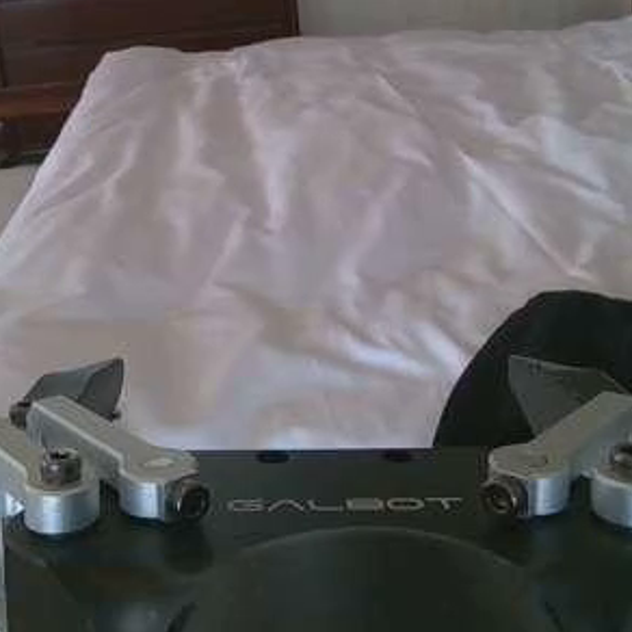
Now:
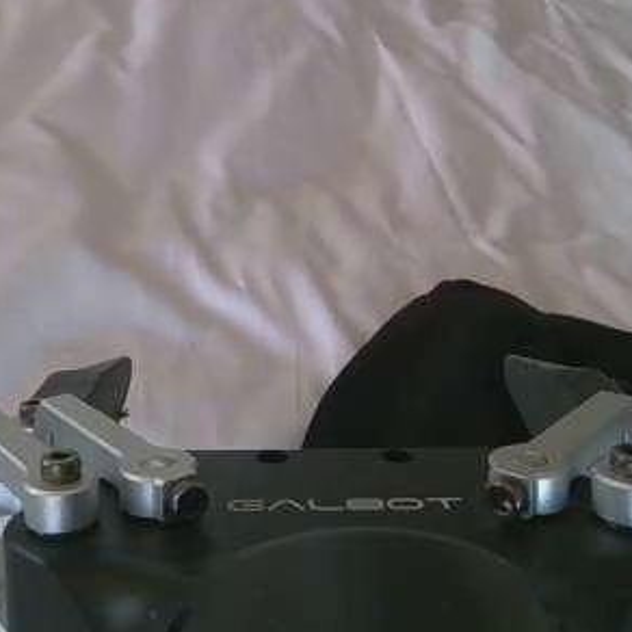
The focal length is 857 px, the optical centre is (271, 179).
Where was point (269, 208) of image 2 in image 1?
[398, 293]
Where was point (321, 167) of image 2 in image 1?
[433, 256]
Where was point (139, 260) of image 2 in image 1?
[311, 347]
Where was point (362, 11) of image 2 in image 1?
[445, 137]
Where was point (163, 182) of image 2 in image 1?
[316, 297]
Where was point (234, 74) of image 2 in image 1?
[351, 213]
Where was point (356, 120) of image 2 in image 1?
[455, 216]
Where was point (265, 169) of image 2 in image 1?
[389, 269]
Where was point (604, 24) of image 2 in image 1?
out of view
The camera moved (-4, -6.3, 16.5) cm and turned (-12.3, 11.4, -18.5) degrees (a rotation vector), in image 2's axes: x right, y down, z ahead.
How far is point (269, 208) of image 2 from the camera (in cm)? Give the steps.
Same point in image 1: (398, 293)
Lens distortion: small
Without the rotation = (398, 293) rotated by (12.3, -11.4, 18.5) degrees = (216, 117)
Shift in y = 117 - 208 = -91 px
Pixels from centre = 117 - 179 = -62 px
Depth = (focal length × move down - pixels from centre × move ahead) / shift = (857 × (-6.3) - (-62) × 16.5) / (-91) = (-5399.1 - (-1023)) / (-91) = -4376.1 / (-91) = 48.1 cm
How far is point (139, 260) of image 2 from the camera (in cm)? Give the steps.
Same point in image 1: (311, 347)
Lens distortion: small
Without the rotation = (311, 347) rotated by (12.3, -11.4, 18.5) degrees = (117, 141)
Shift in y = 141 - 260 = -119 px
Pixels from centre = 141 - 179 = -38 px
Depth = (focal length × move down - pixels from centre × move ahead) / shift = (857 × (-6.3) - (-38) × 16.5) / (-119) = (-5399.1 - (-627)) / (-119) = -4772.1 / (-119) = 40.1 cm
